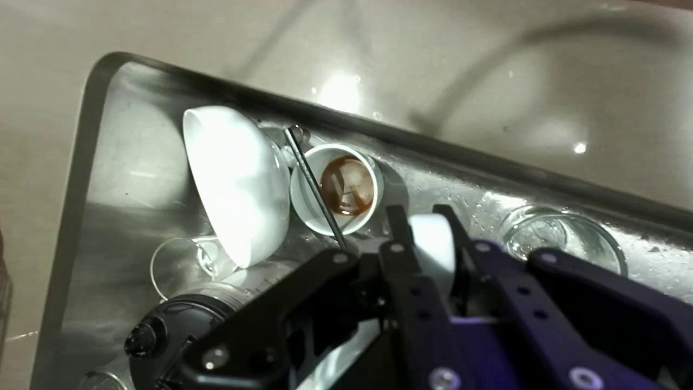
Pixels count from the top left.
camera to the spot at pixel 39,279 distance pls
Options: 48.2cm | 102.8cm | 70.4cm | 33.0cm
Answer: 33.0cm
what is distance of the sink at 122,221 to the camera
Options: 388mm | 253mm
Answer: 388mm
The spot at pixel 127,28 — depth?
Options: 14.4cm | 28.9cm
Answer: 28.9cm
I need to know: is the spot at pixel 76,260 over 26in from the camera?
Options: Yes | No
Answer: No
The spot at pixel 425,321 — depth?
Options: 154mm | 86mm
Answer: 86mm
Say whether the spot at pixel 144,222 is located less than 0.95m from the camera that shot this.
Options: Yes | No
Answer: Yes
